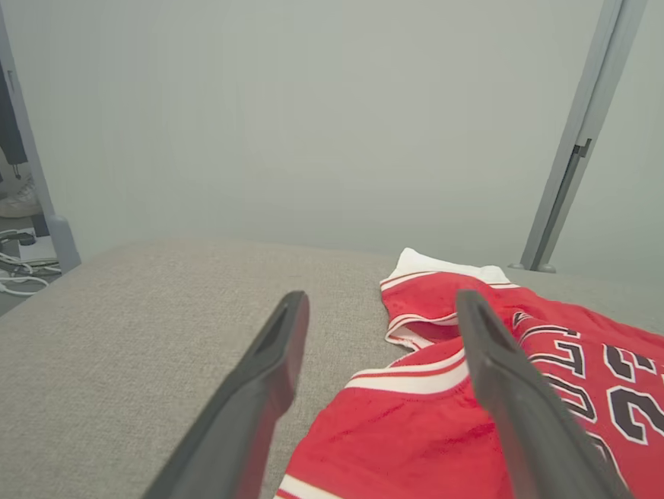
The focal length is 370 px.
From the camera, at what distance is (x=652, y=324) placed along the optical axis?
1.090ft

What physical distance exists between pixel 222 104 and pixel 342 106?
20.3cm

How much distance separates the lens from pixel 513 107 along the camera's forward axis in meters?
0.605

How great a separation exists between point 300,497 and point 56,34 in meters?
0.780

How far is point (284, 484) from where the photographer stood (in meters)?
0.188

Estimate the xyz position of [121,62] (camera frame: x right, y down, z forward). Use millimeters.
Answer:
(-340, -304, 656)

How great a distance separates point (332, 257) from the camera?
44.7 cm

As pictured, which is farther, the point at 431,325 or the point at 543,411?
the point at 431,325

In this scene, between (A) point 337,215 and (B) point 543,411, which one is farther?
(A) point 337,215

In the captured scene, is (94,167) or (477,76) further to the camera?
(94,167)

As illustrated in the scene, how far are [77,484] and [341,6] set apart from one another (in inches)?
24.83

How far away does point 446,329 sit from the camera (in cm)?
30.0

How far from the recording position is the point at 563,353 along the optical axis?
23.8cm

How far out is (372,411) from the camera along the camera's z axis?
0.216 metres

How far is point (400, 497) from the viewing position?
0.185 meters

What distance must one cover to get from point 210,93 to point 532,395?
70.5 cm

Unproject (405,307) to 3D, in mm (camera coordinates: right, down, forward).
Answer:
(65, 52, 334)
